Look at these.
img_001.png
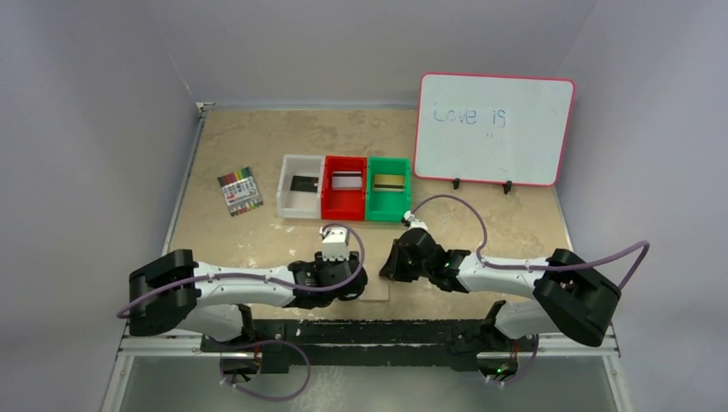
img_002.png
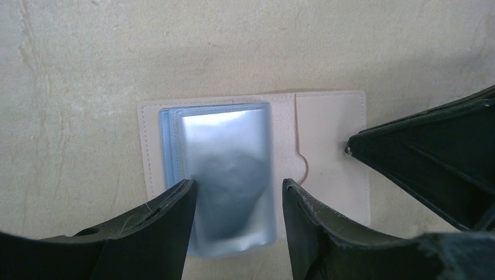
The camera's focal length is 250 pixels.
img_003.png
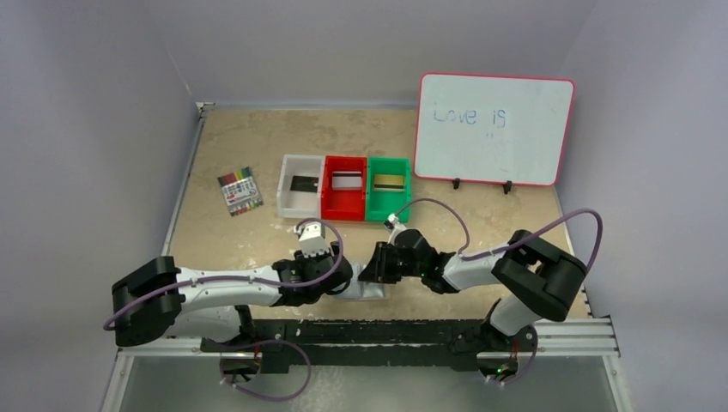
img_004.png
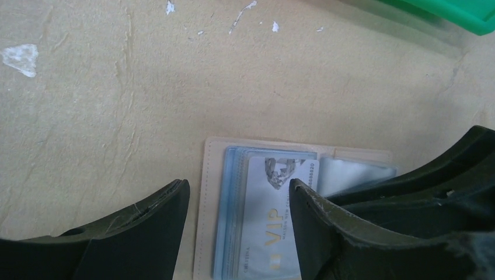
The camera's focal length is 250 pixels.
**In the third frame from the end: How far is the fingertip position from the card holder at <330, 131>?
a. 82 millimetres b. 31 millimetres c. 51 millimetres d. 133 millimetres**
a

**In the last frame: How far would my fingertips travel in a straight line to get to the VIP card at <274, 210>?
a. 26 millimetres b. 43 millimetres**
b

